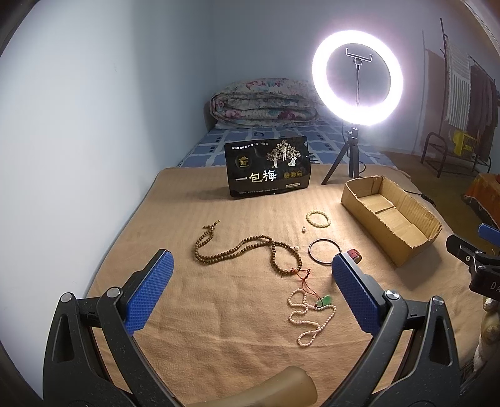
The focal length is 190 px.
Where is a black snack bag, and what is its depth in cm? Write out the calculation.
Position in the image: (266, 166)
Opposite edges: (226, 171), (309, 161)
Apparent span = sqrt((309 - 226)^2 + (171 - 161)^2) = 84 px
Real span: about 23.7 cm
Depth = focal length * real span / apparent span = 190 * 23.7 / 84 = 53.6 cm
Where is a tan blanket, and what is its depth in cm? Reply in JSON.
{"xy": [217, 332], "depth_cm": 24.5}
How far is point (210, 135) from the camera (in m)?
1.163
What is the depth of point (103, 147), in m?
0.375
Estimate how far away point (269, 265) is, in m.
0.352
